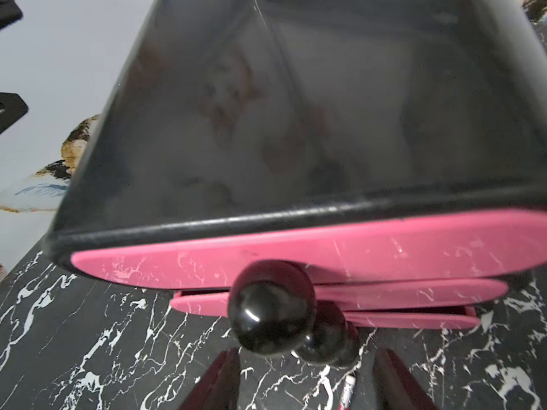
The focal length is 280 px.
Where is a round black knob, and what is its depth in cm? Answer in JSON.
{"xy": [273, 297], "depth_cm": 8.8}
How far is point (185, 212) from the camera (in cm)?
8.6
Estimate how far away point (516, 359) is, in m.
0.191
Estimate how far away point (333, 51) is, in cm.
9.8
